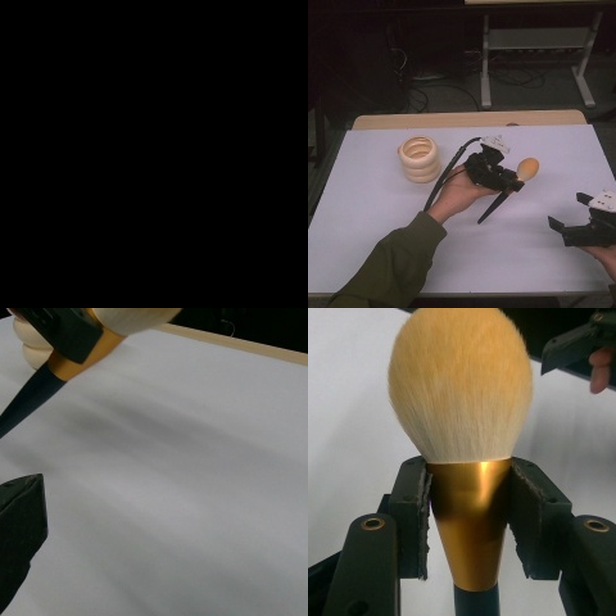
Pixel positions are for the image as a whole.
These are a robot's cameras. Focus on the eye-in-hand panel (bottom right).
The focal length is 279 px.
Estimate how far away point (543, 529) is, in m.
0.067
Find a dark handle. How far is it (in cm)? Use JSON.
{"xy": [476, 601], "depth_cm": 8.5}
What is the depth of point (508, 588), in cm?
20.2
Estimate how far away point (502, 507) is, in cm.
8.5
